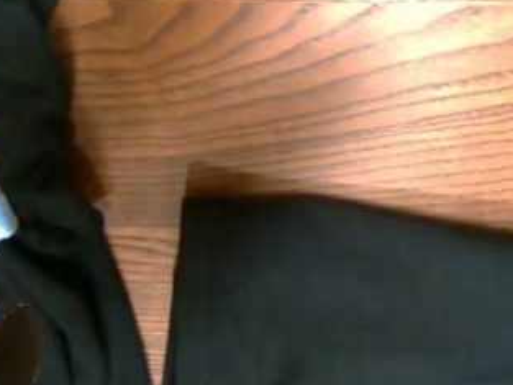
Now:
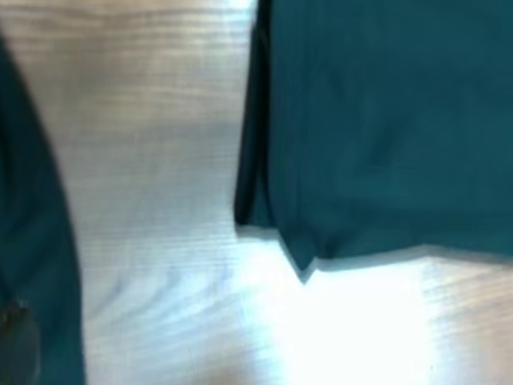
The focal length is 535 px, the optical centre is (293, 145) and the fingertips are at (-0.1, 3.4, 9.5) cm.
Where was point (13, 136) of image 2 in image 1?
[115, 341]
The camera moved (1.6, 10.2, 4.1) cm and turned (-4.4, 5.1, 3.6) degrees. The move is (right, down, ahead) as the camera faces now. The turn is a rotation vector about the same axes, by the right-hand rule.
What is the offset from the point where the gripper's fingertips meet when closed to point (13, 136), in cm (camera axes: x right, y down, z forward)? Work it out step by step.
Same point in image 1: (115, 341)
Lens distortion: small
Without the rotation = (115, 341) rotated by (4.4, -5.1, -3.6) degrees = (77, 313)
Disparity in y = 313 - 136 = 177 px
Pixels from centre = 313 - 145 = 168 px
Depth = (focal length · move down - pixels from centre · move ahead) / disparity = (535 · 10.2 - 168 · 4.1) / 177 = (5457 - 688.8) / 177 = 4768.2 / 177 = 26.9 cm
Right of the camera = (x - centre x) · depth / focal length = (13 - 293) · 26.9 / 535 = -14.1 cm
Down from the camera = (y - centre y) · depth / focal length = (136 - 145) · 26.9 / 535 = -0.5 cm
Offset = (right, down, depth) - fingertips = (-14.1, -0.5, 26.9) - (-0.1, 3.4, 9.5) = (-14.0, -3.9, 17.4) cm
Is that point where the fingertips would close? no
